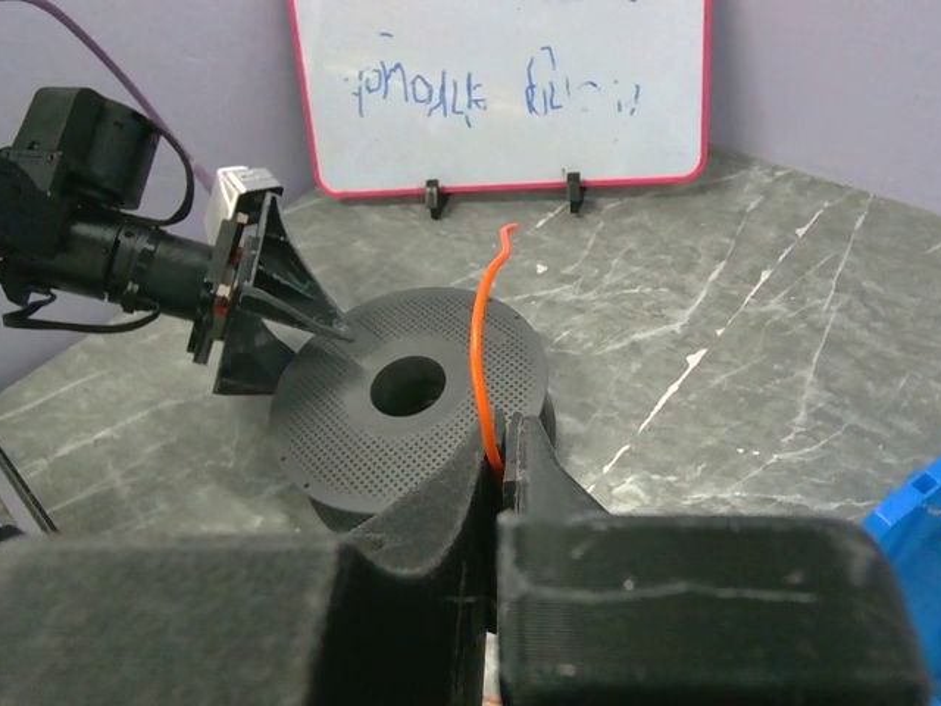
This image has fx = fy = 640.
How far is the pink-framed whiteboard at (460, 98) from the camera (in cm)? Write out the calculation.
True size ≈ 42.2 cm
Endpoints: (302, 98), (707, 98)
Apparent size = 707 - 302 = 405 px
Depth = focal length · true size / apparent size = 640 · 42.2 / 405 = 66.7 cm
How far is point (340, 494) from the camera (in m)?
0.40
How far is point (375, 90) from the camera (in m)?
0.67
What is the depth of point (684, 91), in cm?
61.6
